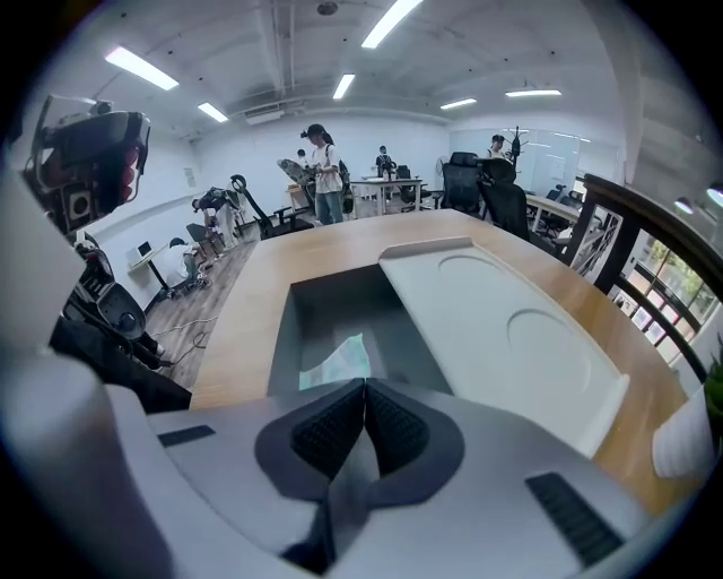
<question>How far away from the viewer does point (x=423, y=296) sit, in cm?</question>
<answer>It's 14.7 centimetres away.</answer>
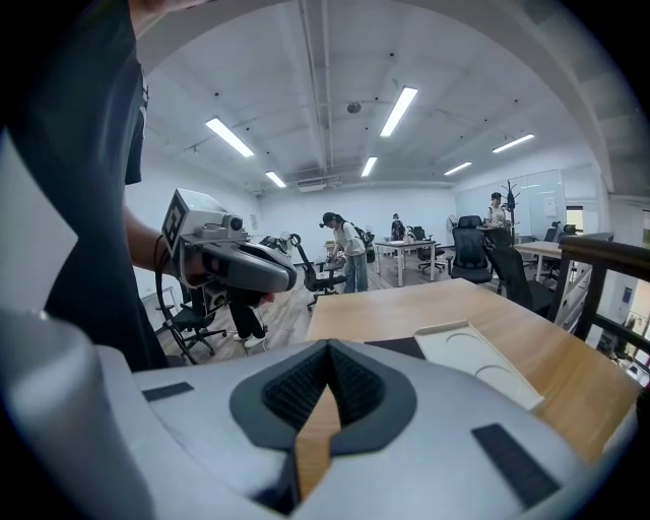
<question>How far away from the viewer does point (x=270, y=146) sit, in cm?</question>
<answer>It's 301.6 centimetres away.</answer>
